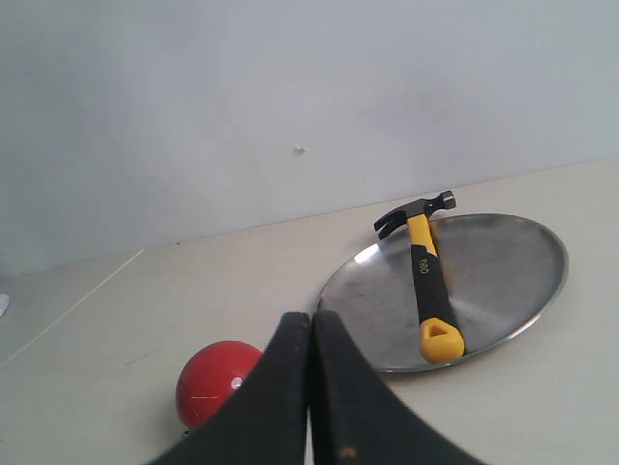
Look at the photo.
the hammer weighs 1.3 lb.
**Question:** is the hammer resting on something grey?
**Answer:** yes, it's lying on a grey dish.

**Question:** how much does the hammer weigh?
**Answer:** 1.3 lb

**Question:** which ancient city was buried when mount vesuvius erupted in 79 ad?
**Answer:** pompeii

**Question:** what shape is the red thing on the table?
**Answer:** it's round, like a ball.

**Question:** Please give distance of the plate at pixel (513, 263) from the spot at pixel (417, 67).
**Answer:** ~11.9 in

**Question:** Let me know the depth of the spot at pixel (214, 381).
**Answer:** ~15.9 in

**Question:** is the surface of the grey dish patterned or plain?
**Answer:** plain

